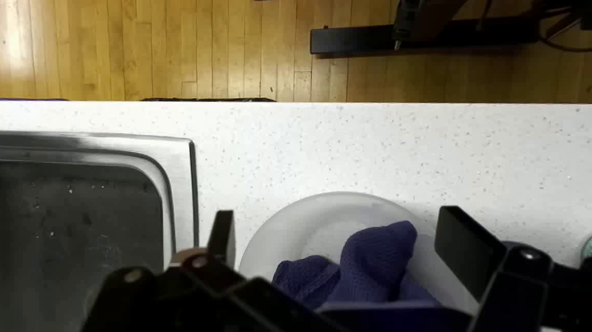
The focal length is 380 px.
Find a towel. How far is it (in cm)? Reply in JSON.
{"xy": [371, 278], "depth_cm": 33.9}
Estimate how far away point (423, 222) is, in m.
0.387
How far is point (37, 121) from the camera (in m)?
0.503
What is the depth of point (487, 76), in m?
1.217
